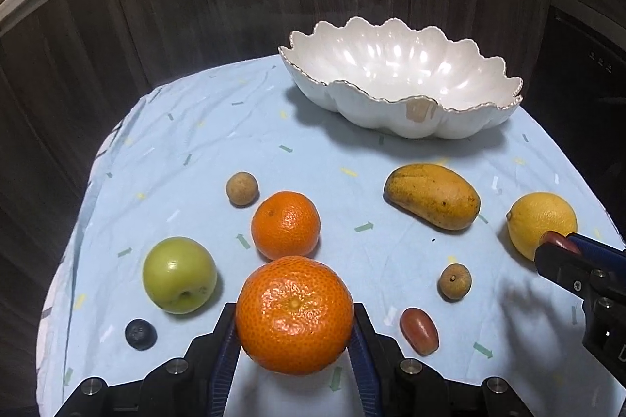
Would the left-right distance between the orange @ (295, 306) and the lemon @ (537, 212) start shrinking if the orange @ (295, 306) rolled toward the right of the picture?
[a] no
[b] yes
b
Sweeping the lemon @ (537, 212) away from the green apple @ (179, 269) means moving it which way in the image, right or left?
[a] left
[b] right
b
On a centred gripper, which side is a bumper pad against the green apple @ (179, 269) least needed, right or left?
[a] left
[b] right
b
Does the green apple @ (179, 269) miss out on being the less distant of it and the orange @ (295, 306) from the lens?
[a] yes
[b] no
a
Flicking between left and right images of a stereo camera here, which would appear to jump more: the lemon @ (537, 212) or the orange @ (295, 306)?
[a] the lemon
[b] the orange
b
